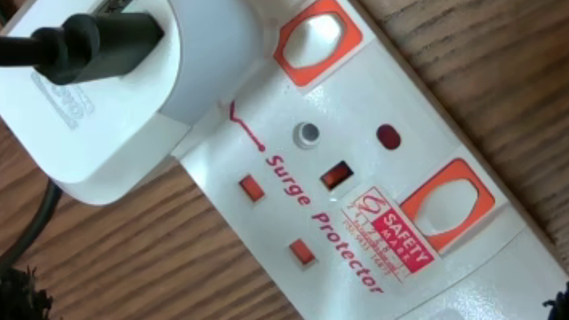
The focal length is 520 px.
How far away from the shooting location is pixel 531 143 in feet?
0.475

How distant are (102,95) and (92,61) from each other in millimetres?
23

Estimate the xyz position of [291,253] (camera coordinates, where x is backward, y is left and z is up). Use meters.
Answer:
(-0.147, -0.002, -0.025)

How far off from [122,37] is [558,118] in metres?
0.116

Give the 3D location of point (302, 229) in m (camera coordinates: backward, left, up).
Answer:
(-0.144, -0.005, -0.018)

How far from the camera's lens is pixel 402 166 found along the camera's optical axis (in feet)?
0.434

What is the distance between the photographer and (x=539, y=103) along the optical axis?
141mm

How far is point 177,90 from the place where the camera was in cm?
10.9

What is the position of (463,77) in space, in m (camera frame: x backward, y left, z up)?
(-0.146, -0.051, 0.024)

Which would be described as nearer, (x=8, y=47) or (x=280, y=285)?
(x=8, y=47)

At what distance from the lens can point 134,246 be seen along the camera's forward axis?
0.195 m

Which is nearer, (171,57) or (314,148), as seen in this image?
(171,57)

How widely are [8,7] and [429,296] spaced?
0.169m

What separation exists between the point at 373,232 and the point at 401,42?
55 millimetres

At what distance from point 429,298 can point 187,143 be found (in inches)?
2.99

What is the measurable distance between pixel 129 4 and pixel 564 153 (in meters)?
0.120

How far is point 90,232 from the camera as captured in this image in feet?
0.654

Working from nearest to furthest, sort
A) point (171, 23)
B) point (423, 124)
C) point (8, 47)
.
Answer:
1. point (8, 47)
2. point (171, 23)
3. point (423, 124)

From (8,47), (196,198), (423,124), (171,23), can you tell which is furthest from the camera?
(196,198)

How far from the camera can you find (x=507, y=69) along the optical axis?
0.464ft

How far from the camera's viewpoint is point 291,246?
146 mm

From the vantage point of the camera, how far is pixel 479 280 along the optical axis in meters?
0.133

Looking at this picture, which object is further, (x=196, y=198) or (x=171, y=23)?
(x=196, y=198)
